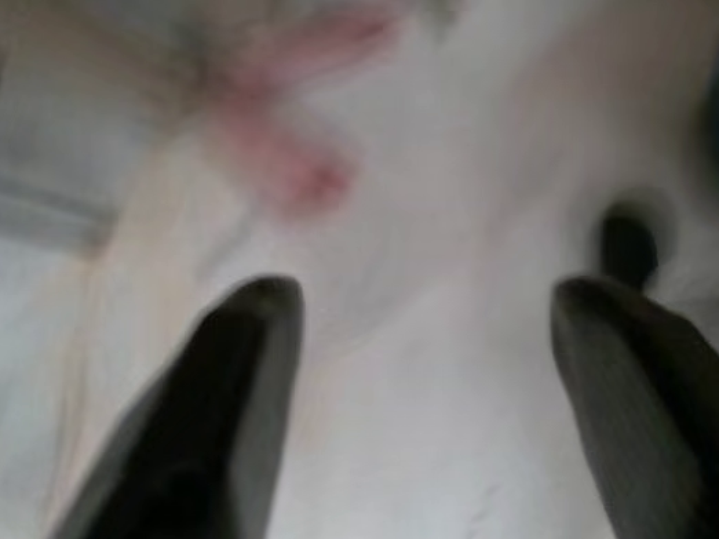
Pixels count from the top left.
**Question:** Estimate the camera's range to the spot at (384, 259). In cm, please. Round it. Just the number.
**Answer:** 67

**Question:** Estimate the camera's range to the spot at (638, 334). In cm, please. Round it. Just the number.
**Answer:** 7

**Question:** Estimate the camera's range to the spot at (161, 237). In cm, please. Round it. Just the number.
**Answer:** 77

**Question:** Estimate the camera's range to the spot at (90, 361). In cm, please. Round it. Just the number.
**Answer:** 77

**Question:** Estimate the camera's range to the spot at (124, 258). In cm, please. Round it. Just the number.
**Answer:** 78

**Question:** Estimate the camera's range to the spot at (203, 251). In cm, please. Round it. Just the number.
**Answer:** 74

